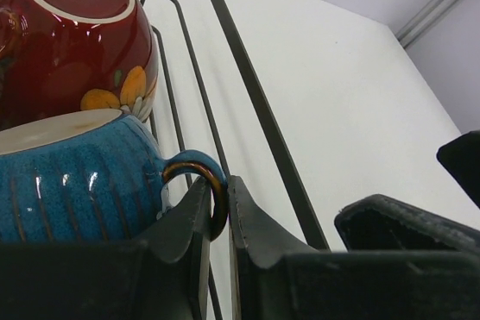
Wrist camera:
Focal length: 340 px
In OpenGL-style texture coordinates with v = 0 at the bottom of the image, which has the smaller v, the blue cup @ (83, 175) or the red cup @ (61, 44)?
Answer:
the blue cup
Sliding the blue cup @ (83, 175) straight sideways out of the frame, which way is the longer trip, right or left?
Answer:
right
Is a right pan the correct fix for the red cup @ (61, 44) being off-centre?
Answer:
no
